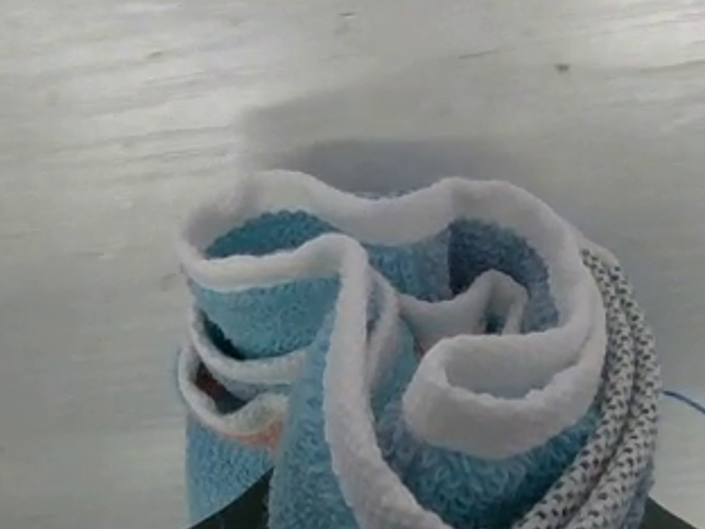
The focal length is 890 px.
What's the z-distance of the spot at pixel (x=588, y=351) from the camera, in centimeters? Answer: 10 cm, roughly.
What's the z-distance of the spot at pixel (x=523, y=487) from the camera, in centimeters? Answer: 9 cm, roughly.
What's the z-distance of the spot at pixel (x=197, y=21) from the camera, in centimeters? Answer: 13 cm, roughly.
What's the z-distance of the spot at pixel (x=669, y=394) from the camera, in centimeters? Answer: 16 cm, roughly.
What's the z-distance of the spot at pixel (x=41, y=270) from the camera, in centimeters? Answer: 16 cm, roughly.
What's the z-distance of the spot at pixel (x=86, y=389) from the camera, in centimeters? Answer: 17 cm, roughly.
